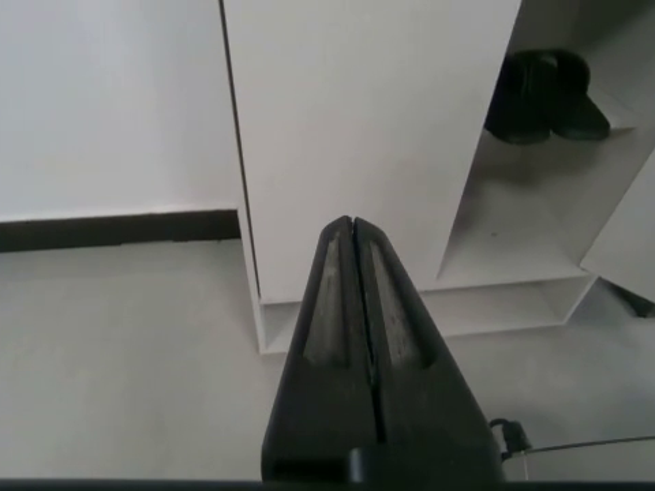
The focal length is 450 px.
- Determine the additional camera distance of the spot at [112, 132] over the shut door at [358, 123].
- Roughly 236mm.
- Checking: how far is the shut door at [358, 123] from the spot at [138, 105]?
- About 370mm.
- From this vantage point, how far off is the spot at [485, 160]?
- Its depth is about 737mm.
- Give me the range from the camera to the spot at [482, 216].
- That's 669mm.
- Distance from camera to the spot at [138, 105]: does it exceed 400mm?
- yes
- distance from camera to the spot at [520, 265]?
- That's 606mm.
